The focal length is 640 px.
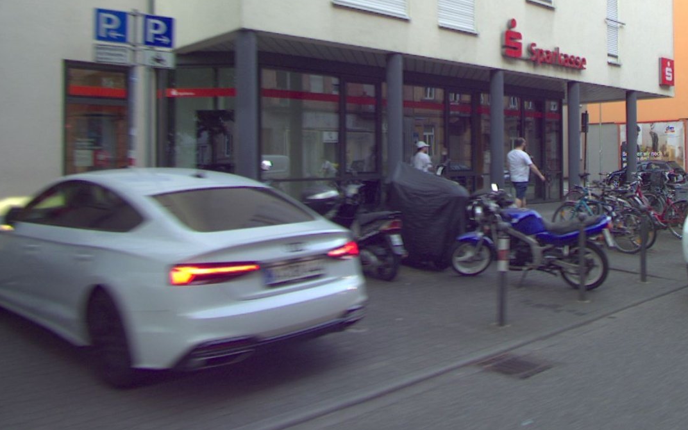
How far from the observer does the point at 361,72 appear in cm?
1322

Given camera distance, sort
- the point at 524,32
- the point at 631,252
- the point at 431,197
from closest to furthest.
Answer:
the point at 431,197, the point at 631,252, the point at 524,32

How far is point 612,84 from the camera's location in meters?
17.0

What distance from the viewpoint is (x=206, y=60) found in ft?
39.0

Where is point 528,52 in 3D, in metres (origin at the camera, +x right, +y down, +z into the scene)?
(4.24, -3.60, 14.06)

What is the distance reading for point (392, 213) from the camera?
777 centimetres

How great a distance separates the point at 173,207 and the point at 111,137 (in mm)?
8886

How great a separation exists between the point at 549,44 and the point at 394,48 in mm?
5141

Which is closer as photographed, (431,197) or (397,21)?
(431,197)

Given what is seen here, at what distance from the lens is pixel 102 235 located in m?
4.79

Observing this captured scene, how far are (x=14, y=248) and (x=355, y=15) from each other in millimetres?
6934

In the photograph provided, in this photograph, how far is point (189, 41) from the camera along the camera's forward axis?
1101 cm

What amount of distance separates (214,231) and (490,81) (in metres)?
10.6

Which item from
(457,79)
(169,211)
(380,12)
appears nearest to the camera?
(169,211)

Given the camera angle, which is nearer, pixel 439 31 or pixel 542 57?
pixel 439 31

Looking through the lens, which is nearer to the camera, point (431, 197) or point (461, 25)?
point (431, 197)

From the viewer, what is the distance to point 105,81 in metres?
14.0

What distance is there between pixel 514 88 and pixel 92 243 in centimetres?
1385

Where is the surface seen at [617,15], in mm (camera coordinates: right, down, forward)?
(7609, -5321, 16654)

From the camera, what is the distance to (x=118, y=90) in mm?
12141

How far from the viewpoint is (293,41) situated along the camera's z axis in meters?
11.0

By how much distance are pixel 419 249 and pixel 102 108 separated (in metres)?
9.35

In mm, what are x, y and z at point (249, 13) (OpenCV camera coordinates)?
(-1438, -2969, 9662)
